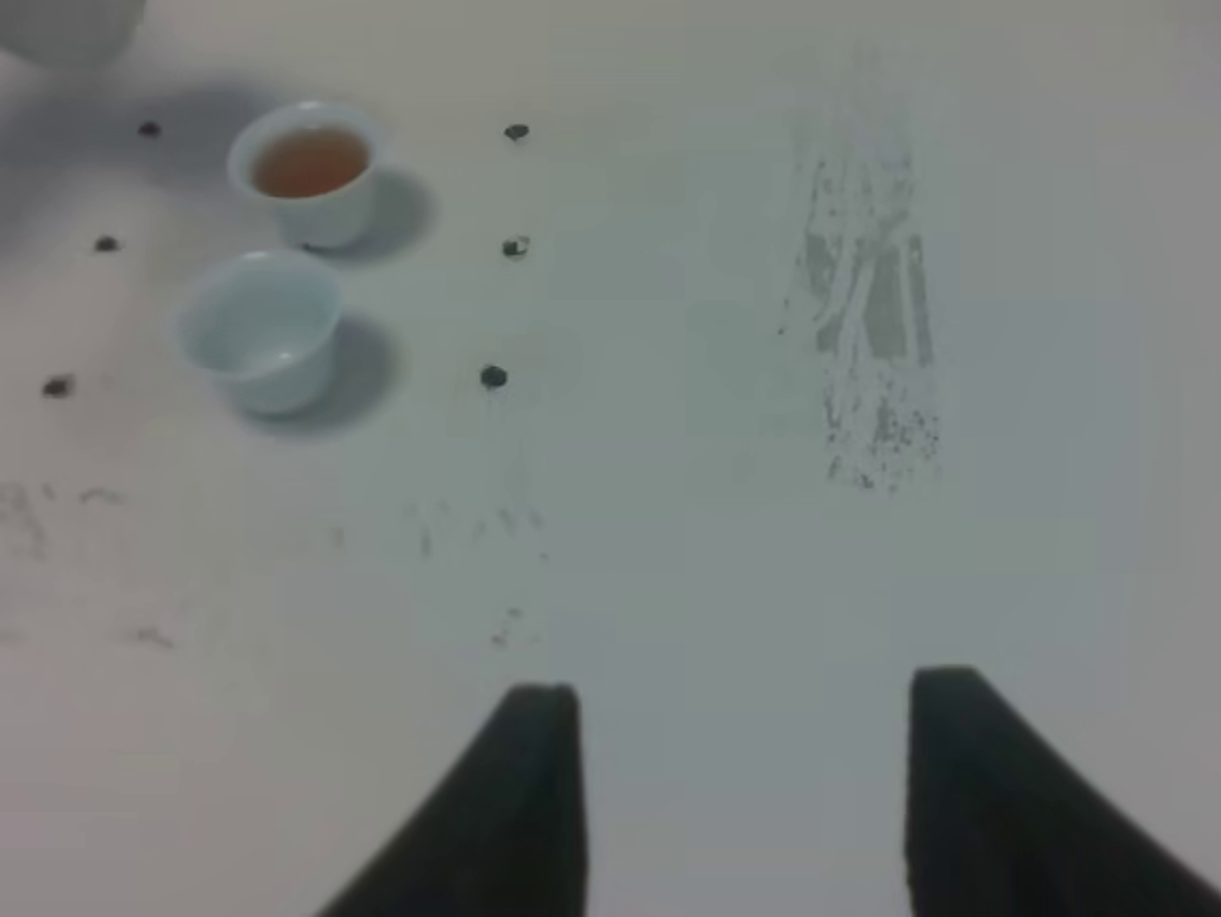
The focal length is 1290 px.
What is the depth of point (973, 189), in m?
0.54
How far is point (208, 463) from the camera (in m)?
0.46
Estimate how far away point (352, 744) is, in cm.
39.3
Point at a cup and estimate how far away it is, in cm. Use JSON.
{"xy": [330, 219], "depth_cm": 49.8}
